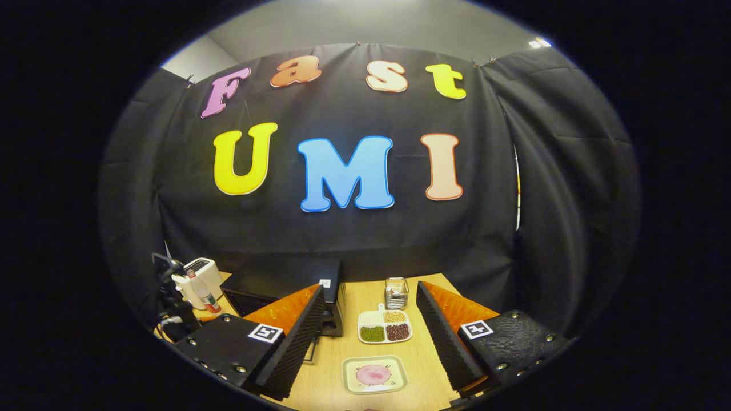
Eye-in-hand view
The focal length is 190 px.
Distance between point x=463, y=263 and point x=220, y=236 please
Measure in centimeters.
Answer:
108.7 centimeters
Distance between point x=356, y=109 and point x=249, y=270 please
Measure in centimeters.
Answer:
73.3 centimeters
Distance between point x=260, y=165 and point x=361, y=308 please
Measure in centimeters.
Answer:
68.1 centimeters
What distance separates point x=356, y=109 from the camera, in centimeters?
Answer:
59.3 centimeters
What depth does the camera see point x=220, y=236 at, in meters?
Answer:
0.592 meters
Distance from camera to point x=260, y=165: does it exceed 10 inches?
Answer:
yes
